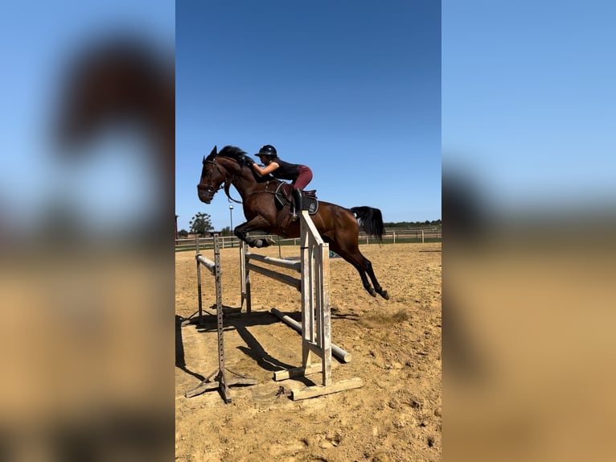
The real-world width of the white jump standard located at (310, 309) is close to 0.78 meters.
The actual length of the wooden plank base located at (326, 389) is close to 0.64 meters.
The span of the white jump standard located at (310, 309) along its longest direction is 1.71 meters.
